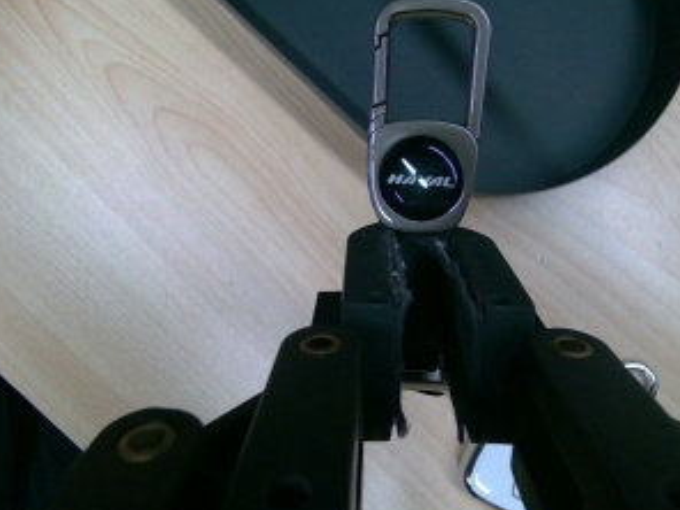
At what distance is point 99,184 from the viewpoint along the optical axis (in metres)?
0.235

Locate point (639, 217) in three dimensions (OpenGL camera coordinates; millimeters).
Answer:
(139, 18, -222)

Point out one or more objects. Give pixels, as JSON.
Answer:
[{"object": "keychain", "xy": [426, 148]}]

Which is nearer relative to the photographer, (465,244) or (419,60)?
(465,244)

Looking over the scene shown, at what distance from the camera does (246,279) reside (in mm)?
234

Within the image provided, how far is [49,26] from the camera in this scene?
23.2 centimetres

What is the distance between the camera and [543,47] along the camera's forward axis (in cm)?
21.9

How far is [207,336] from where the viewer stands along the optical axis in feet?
0.775

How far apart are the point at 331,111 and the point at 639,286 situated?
0.164 meters

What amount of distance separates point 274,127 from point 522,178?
0.115 metres

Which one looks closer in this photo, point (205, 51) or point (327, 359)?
point (327, 359)

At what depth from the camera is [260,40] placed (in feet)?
0.746

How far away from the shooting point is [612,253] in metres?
0.223

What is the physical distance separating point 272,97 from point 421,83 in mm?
68

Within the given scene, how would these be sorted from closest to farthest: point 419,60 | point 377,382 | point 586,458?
point 586,458
point 377,382
point 419,60

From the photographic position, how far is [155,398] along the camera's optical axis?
0.238 metres

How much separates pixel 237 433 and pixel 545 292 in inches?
7.58

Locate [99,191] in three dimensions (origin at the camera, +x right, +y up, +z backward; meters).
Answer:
(-0.109, 0.029, -0.235)
